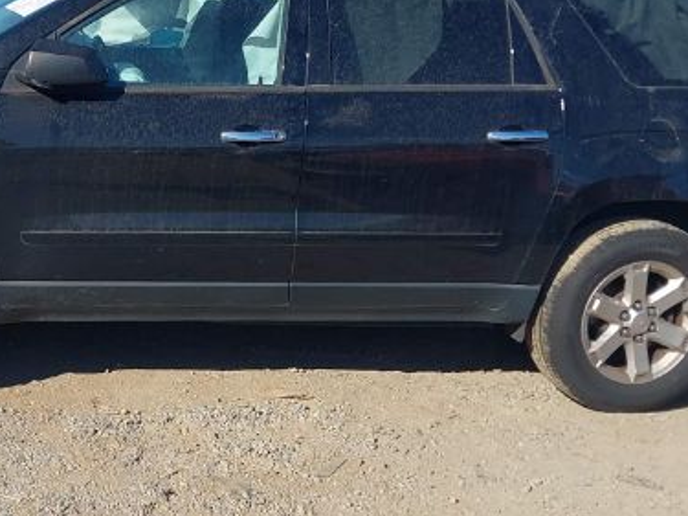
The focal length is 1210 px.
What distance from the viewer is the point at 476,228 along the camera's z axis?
4786 mm

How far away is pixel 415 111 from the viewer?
465cm

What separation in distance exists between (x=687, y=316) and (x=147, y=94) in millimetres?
2369

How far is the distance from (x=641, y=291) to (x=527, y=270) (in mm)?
483

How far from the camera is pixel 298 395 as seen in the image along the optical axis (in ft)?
16.2

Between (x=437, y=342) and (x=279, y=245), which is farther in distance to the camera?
(x=437, y=342)

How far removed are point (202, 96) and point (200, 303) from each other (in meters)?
0.79

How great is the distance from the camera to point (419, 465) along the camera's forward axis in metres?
4.45

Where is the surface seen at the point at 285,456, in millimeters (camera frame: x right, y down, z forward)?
(-214, 706, 4373)

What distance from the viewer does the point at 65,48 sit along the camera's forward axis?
423 centimetres

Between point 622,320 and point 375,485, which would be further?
point 622,320

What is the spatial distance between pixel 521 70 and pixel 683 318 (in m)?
1.22

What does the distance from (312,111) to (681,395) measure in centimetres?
197

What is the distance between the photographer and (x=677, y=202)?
16.7 ft

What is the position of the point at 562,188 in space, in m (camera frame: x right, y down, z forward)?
(0.84, -0.27, 4.83)

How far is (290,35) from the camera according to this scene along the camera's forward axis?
457 cm

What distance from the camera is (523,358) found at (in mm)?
5708

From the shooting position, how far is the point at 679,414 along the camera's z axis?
5.23 meters

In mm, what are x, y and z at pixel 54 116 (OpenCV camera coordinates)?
(-1048, -512, 4274)

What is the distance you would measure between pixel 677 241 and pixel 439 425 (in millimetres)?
1210
